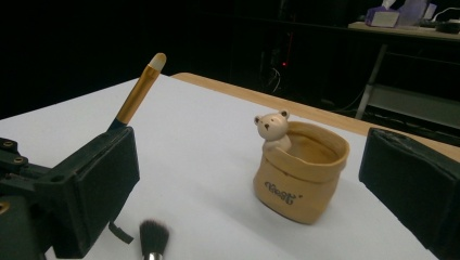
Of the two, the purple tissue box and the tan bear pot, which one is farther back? purple tissue box
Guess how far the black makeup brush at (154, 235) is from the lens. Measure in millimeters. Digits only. 205
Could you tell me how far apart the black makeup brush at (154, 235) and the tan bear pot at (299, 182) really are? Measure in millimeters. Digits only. 135
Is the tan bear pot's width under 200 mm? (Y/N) Y
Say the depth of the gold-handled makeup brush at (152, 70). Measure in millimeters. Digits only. 125
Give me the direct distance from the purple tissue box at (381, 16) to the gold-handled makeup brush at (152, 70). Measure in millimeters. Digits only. 1192
